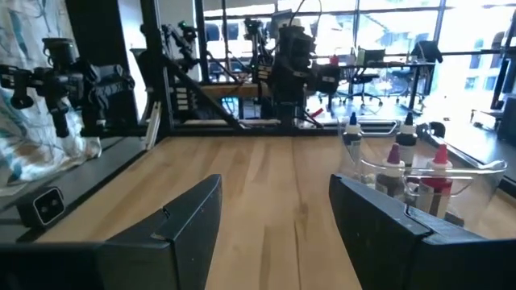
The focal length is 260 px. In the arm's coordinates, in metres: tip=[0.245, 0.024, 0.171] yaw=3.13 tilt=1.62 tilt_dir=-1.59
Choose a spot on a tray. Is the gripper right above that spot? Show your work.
Tray: at (426, 174)
Going straight down, the gripper lands: below the picture
Offset right in the picture ≈ 0.190 m
Offset up in the picture ≈ 0.195 m
Picture right, in the arm's axes = (cos(yaw), sin(yaw)) = (cos(3.13), sin(3.13)) = (-1.000, 0.012)
Picture up, in the arm's axes = (-sin(yaw), cos(yaw)) = (-0.012, -1.000)
Move = offset right * picture right + offset up * picture up = 0.190 * (-1.000, 0.012) + 0.195 * (-0.012, -1.000) = (-0.192, -0.193) m
New position = tip + move = (0.245, 0.024) + (-0.192, -0.193) = (0.053, -0.169) m
Distance to move = sqrt((-0.192)^2 + (-0.193)^2) = 0.272 m
Lined up (within 0.02 m)? 0.272 >= 0.02, so no
